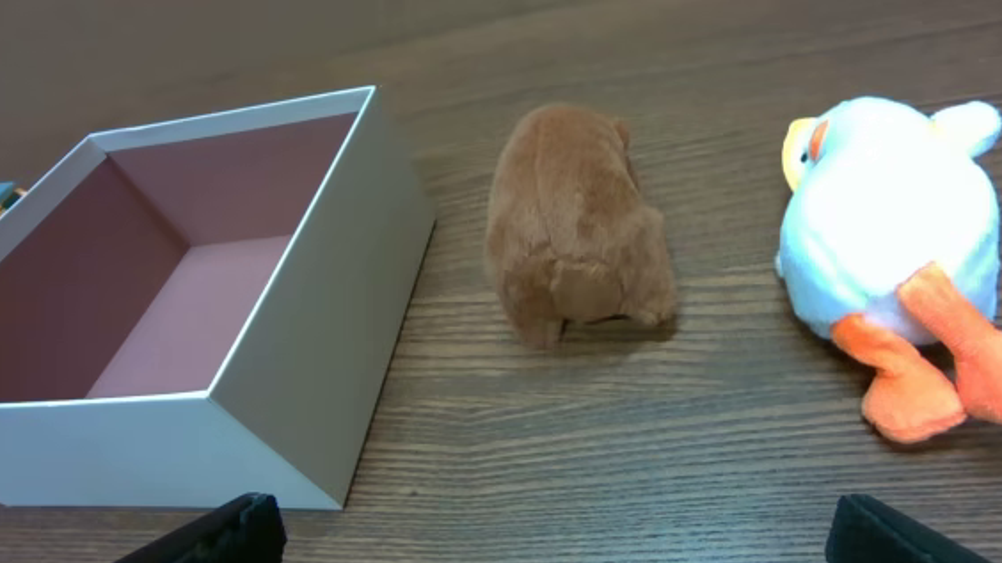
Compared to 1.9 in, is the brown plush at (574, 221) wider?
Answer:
Yep
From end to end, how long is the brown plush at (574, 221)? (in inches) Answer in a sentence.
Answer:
I'd say 4.0 in.
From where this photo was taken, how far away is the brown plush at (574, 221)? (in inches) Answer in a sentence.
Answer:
The brown plush at (574, 221) sits about 9.1 in away.
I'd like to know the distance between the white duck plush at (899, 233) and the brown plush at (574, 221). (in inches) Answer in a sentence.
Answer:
I get 4.7 in.
